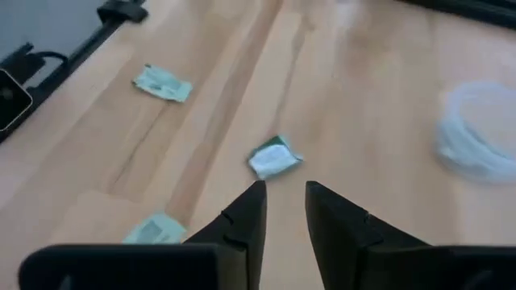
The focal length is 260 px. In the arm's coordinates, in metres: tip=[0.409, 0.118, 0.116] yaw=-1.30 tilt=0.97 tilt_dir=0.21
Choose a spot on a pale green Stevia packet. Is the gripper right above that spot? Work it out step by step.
Pale green Stevia packet: at (272, 159)
Spot straight below the gripper: (259, 255)
Error right in the image ~ 0.012 m
Error up in the image ~ 0.083 m
Image right, in the arm's axes = (cos(yaw), sin(yaw)) = (cos(-1.30), sin(-1.30)) = (0.267, -0.964)
Image up, in the arm's axes = (-sin(yaw), cos(yaw)) = (0.964, 0.267)
Move = error right * image right + error up * image up = 0.012 * (0.267, -0.964) + 0.083 * (0.964, 0.267) = (0.083, 0.011) m
Target = tip + move = (0.409, 0.118) + (0.083, 0.011) = (0.492, 0.129) m
Distance to move = sqrt(0.083**2 + 0.011**2) = 0.084 m
Lined up (within 0.02 m)? 0.084 >= 0.02, so no
